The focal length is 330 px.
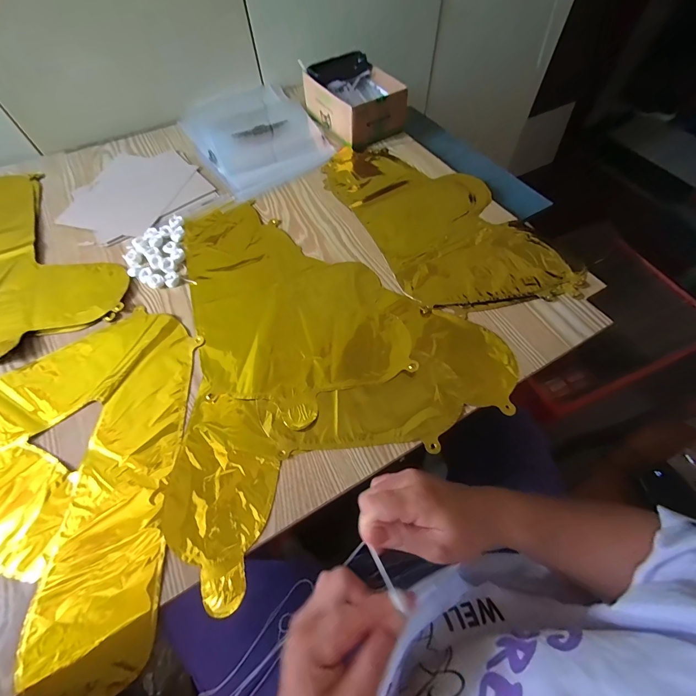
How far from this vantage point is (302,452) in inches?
13.38

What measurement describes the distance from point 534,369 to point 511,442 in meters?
0.319

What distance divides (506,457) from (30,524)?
701mm

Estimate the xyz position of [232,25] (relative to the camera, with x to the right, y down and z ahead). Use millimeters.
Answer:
(-259, -722, 735)

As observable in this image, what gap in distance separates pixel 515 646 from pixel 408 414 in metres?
0.194

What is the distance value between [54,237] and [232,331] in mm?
371

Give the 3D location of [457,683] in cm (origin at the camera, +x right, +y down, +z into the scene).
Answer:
(8.0, 24.4, 23.9)

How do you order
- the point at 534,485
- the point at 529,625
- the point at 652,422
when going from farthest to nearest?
1. the point at 652,422
2. the point at 534,485
3. the point at 529,625

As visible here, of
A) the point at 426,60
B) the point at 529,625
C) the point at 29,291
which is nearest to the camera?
the point at 529,625

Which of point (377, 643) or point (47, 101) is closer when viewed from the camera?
point (377, 643)

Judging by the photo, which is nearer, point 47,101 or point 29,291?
point 29,291

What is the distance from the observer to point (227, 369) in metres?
0.394

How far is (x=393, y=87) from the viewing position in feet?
2.054

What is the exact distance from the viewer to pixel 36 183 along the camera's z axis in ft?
1.957

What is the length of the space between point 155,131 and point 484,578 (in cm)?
94.4

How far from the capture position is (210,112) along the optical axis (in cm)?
70.4

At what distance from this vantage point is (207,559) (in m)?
0.295

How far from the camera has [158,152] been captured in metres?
0.647

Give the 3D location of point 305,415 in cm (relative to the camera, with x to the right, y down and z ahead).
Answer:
(-4.7, 7.4, 35.8)

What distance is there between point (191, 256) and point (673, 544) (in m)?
0.623

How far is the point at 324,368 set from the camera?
38.8cm

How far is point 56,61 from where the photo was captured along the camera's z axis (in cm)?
62.6
